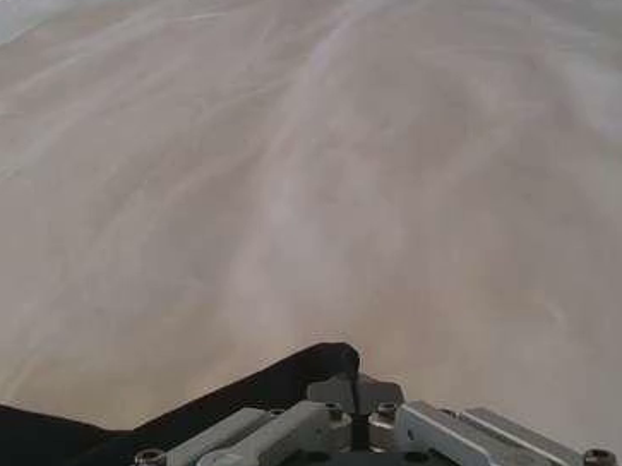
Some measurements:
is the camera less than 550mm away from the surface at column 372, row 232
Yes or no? yes
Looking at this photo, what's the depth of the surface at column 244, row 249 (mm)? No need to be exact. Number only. 333
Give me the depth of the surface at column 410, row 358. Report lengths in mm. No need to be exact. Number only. 254
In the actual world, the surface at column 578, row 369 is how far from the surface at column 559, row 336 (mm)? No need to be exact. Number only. 18
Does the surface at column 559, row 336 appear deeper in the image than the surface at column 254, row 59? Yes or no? no
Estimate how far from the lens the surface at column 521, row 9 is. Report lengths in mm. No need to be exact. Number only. 610
